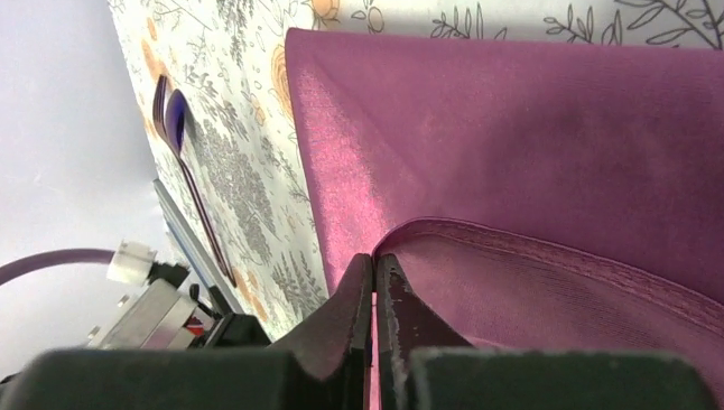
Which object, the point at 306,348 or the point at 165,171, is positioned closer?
the point at 306,348

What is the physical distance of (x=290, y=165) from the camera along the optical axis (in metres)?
0.26

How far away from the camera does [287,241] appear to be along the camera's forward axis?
12.11 inches

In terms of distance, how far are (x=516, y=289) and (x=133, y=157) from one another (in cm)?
64.8

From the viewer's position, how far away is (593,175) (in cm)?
10.0

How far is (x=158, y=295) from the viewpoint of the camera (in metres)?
0.23

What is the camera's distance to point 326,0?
17.0 cm

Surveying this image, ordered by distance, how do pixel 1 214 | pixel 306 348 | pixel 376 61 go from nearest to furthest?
pixel 306 348 → pixel 376 61 → pixel 1 214

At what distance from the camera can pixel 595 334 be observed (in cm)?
11.6

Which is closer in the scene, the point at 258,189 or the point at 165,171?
the point at 258,189

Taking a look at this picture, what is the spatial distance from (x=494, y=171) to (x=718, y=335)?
58 millimetres

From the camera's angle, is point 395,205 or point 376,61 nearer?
point 376,61

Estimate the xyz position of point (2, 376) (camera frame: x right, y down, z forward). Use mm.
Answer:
(-556, 267, 765)

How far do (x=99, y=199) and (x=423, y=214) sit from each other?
650 millimetres

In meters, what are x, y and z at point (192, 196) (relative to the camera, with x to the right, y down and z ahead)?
(-0.179, -0.009, 0.518)

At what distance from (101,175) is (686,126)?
70.4cm

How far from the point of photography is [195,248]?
2.053ft

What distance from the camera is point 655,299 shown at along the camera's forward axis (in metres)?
0.10

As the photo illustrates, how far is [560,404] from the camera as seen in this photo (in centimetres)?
3.1

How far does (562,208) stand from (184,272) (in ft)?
0.66

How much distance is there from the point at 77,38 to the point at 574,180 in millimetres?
592

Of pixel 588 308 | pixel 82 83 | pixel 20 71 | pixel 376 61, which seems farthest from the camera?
pixel 82 83

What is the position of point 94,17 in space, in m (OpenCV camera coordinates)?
(-0.293, -0.206, 0.536)
